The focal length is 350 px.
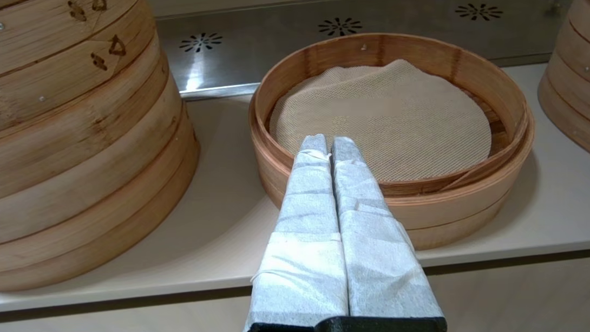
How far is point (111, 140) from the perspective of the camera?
27.6cm

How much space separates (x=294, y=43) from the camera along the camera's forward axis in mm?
594

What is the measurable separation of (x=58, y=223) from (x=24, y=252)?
3.8 centimetres

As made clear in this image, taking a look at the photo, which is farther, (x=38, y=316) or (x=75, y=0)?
(x=38, y=316)

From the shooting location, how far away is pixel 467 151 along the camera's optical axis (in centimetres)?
31.8

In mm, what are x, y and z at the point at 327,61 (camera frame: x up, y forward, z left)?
(129, 431, -40)

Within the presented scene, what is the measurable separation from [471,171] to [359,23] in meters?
0.446

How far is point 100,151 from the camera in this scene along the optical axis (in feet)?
0.891

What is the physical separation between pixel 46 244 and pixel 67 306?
0.075m

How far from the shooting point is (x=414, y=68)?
16.41 inches

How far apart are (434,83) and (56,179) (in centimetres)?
37.5

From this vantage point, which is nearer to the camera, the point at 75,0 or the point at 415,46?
the point at 75,0

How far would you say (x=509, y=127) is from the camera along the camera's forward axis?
33.4 centimetres

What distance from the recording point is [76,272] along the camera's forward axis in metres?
0.318

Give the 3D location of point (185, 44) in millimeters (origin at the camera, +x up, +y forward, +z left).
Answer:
(220, 633, 196)

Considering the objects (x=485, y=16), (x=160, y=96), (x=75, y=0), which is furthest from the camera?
(x=485, y=16)

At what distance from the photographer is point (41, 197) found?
0.848 feet

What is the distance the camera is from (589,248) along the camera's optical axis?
0.309 meters

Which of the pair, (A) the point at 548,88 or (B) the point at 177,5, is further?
(B) the point at 177,5

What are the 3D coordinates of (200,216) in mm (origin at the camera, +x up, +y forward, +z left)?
(-51, 358, 95)

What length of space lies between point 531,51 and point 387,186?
0.432 m

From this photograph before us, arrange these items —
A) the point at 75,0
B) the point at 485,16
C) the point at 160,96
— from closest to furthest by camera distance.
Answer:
the point at 75,0
the point at 160,96
the point at 485,16

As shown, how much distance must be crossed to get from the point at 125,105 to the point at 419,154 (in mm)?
255
